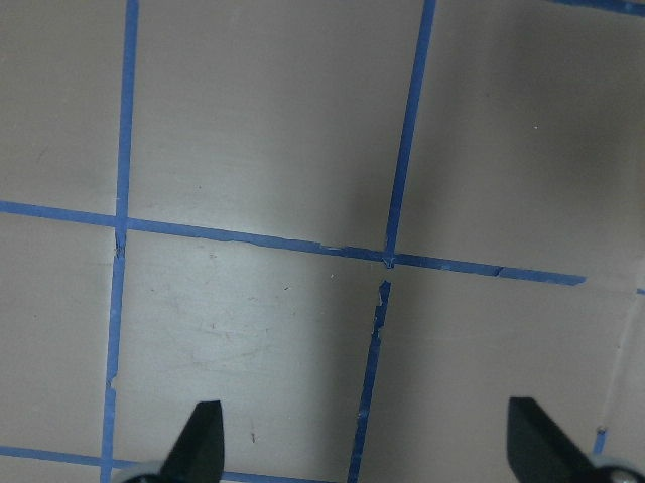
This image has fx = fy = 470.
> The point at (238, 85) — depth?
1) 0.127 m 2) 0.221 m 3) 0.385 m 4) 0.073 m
3)
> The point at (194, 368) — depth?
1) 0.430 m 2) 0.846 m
1)
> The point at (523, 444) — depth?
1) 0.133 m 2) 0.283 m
1)
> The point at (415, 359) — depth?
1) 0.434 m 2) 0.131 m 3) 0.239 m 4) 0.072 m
1)
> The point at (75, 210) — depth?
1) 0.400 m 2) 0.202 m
1)
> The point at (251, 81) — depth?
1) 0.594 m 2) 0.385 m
2)
